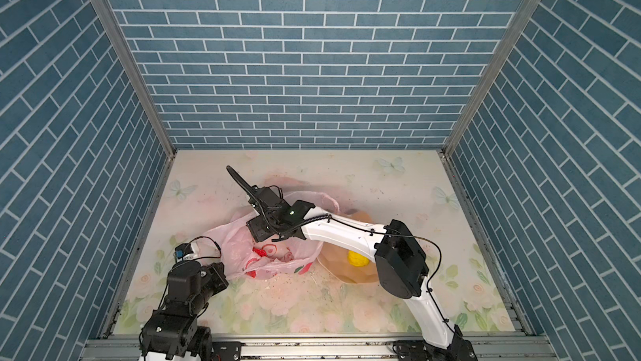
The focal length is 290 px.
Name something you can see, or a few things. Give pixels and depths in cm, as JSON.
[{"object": "aluminium base rail", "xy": [108, 358], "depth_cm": 76.3}]
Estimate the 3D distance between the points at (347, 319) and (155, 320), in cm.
50.5
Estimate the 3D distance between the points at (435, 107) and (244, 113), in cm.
73.9
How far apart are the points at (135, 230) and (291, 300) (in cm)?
59.4
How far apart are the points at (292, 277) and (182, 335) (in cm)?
40.1
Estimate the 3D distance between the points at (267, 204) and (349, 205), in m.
0.454
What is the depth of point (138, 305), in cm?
84.1
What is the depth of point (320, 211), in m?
0.643
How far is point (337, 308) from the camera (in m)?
0.835
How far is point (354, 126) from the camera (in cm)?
117.5
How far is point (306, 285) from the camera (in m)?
0.879
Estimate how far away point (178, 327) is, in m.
0.544
